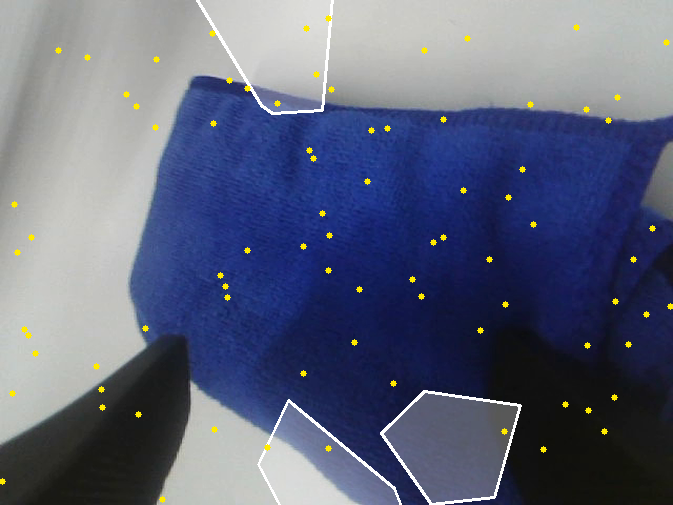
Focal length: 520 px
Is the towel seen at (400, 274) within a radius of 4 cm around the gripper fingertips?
Yes.
